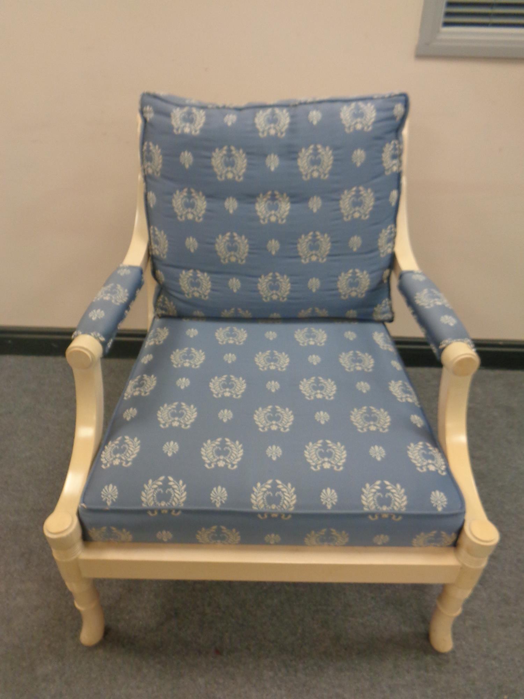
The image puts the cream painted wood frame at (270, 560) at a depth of 0.96 m.
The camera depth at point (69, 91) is 1.39 m.
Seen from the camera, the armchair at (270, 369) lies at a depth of 1.13 m.
